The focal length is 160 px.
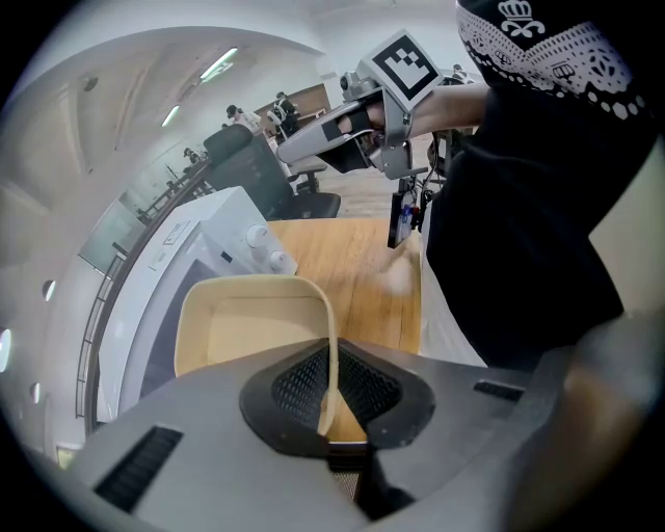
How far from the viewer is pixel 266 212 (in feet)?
3.635

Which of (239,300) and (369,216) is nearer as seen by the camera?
(239,300)

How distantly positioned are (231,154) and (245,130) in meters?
0.191

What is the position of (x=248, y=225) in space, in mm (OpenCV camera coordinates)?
(-136, -64, 239)

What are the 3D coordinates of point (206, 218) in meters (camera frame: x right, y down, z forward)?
(-0.173, -0.064, 0.179)

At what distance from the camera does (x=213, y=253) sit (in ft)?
0.681

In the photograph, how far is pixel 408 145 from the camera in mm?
143

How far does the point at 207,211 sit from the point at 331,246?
0.301 m

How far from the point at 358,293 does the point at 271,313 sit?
0.728ft

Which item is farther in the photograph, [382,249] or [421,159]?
[421,159]

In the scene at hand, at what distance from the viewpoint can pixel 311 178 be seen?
3.539 feet

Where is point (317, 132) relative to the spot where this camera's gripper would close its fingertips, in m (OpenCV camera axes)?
(-0.022, -0.186, 0.019)

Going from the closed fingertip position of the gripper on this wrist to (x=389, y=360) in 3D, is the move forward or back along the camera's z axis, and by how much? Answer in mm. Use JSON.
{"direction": "back", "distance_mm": 33}

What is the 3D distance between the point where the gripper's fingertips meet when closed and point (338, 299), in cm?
23.4

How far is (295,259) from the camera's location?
435 millimetres

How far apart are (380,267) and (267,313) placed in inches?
10.89

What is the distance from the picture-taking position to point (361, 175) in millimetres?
1912

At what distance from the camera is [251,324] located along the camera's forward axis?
15.2cm

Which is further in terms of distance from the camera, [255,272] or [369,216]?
[369,216]

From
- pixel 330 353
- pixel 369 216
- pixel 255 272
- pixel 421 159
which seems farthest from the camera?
pixel 421 159

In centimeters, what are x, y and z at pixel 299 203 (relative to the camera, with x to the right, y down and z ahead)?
(-24.2, -47.3, 114.4)

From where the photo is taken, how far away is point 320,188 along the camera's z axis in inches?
78.21

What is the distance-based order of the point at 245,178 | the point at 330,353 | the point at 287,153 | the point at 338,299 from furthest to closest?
the point at 245,178 > the point at 338,299 > the point at 287,153 > the point at 330,353

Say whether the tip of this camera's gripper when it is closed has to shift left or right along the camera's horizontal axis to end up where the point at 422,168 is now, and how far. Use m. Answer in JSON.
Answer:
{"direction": "right", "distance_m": 0.109}

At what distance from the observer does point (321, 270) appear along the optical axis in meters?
0.395

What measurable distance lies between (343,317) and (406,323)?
0.421 feet
